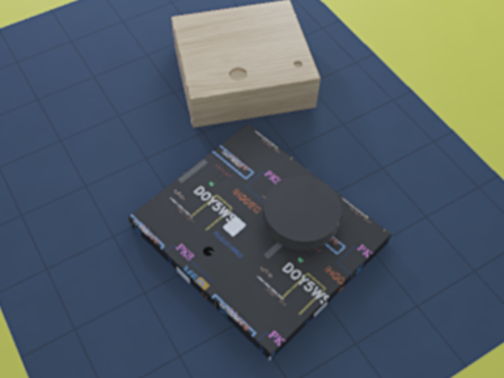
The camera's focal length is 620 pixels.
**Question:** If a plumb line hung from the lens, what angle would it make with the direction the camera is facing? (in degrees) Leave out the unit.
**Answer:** 34

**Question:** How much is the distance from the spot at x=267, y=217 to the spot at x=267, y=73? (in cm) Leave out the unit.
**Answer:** 11.9

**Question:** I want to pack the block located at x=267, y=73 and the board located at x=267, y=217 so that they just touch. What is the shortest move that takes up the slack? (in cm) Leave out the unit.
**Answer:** 1.5

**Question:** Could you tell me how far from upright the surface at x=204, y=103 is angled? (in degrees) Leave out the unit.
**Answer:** 1

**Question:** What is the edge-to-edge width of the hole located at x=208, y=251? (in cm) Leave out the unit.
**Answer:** 0.7

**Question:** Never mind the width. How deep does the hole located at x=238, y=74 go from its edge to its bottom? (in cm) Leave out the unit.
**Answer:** 0.4

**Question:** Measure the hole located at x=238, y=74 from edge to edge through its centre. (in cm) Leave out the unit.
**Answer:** 1.4

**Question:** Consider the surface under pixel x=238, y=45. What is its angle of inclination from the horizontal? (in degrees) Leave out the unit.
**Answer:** 0

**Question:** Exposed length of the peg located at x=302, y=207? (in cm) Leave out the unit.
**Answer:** 1.2

